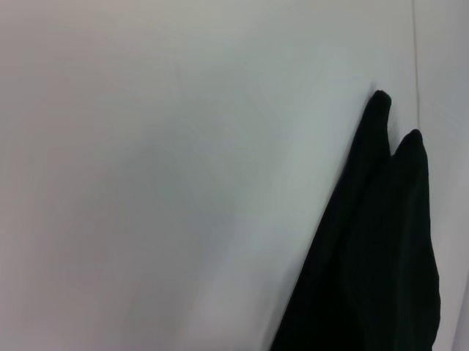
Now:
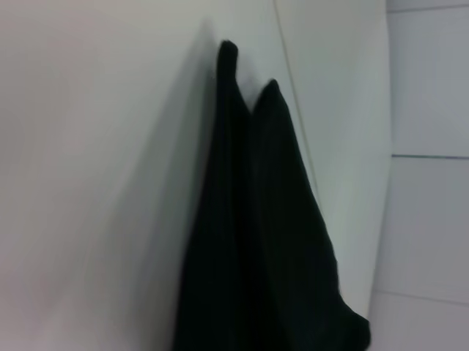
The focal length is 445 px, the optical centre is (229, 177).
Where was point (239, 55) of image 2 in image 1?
[391, 104]
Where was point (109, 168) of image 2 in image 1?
[306, 194]
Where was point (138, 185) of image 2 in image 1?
[318, 212]
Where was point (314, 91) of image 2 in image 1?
[434, 144]
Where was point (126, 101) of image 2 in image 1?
[322, 139]
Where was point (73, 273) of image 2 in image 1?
[276, 279]
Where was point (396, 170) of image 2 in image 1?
out of view
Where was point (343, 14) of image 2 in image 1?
[462, 73]
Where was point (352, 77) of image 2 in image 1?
[461, 133]
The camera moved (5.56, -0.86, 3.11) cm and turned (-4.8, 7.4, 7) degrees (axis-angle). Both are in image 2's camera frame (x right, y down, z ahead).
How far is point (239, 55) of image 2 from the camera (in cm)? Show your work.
Same point in image 1: (391, 104)
Lens distortion: small
With the camera's turn undone = (391, 104) rotated by (4.8, -7.4, -7) degrees = (319, 53)
Disparity in x = 319 - 239 = 80 px
Pixels from centre = 319 - 229 = 90 px
Depth = (focal length × move right - pixels from centre × move ahead) / disparity = (445 × 5.56 - 90 × 3.11) / 80 = (2474.2 - 279.9) / 80 = 2194.3 / 80 = 27.4 cm
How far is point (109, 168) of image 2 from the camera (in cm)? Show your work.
Same point in image 1: (306, 194)
Lens distortion: small
With the camera's turn undone = (306, 194) rotated by (4.8, -7.4, -7) degrees = (247, 151)
Disparity in x = 247 - 109 = 138 px
Pixels from centre = 247 - 229 = 18 px
Depth = (focal length × move right - pixels from centre × move ahead) / disparity = (445 × 5.56 - 18 × 3.11) / 138 = (2474.2 - 55.98) / 138 = 2418.22 / 138 = 17.5 cm
